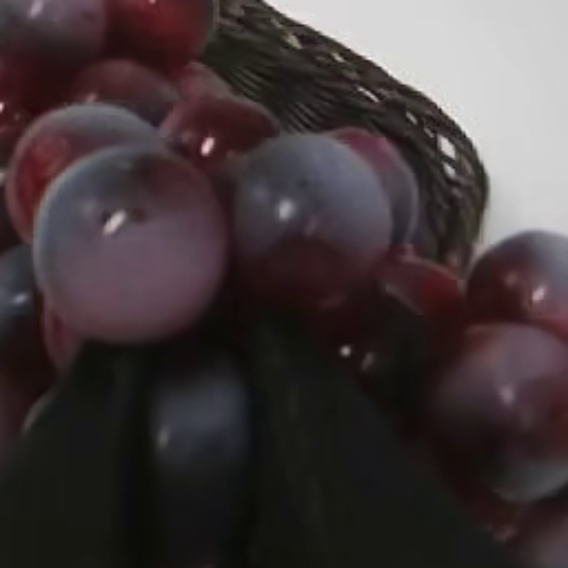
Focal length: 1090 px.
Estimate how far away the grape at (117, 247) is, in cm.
10.5
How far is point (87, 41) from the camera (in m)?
0.154
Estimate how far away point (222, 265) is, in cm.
10.9
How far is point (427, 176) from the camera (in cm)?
40.7
